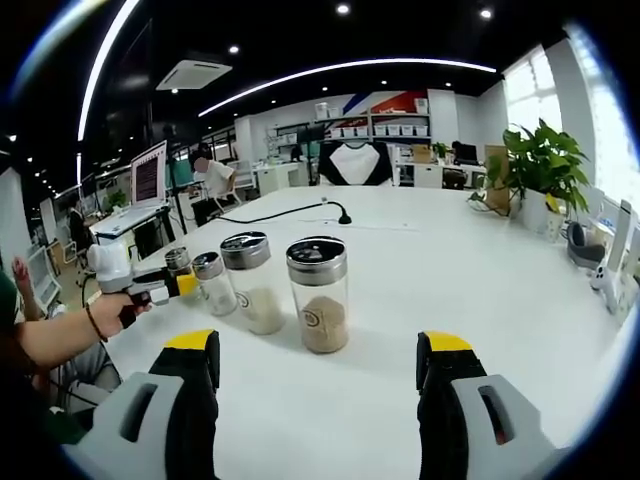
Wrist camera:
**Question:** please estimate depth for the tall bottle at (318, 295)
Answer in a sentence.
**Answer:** The z-distance from the camera to the tall bottle at (318, 295) is 0.18 metres.

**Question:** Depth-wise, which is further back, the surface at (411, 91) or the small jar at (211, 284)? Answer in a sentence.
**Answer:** Between the small jar at (211, 284) and the surface at (411, 91), the one that lies farther from the camera is the surface at (411, 91).

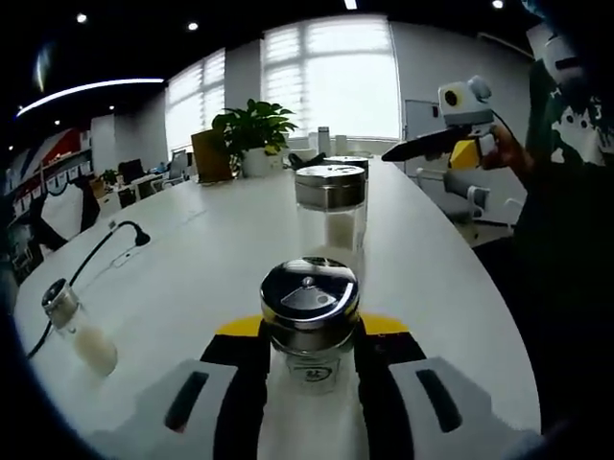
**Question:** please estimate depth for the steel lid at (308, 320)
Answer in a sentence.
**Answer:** The z-distance from the camera to the steel lid at (308, 320) is 0.07 metres.

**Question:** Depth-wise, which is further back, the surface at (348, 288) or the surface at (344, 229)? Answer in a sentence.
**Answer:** Between the surface at (344, 229) and the surface at (348, 288), the one that lies farther from the camera is the surface at (344, 229).

